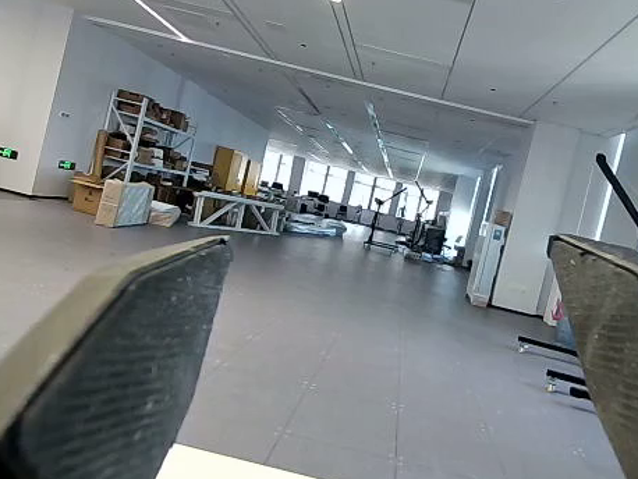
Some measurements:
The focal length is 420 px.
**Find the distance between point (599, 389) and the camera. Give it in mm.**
75

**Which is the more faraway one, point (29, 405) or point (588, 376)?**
point (588, 376)

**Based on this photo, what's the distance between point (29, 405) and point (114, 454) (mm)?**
21

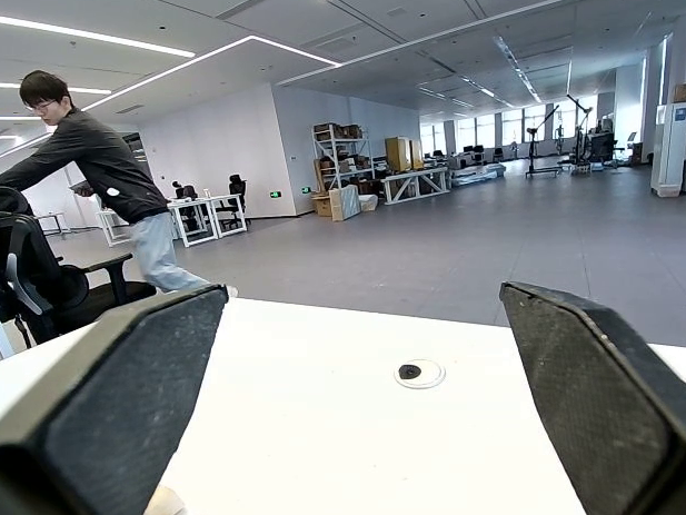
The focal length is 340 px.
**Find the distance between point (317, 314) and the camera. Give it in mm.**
599

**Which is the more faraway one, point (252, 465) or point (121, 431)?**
point (252, 465)

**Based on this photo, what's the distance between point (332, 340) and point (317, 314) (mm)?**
105

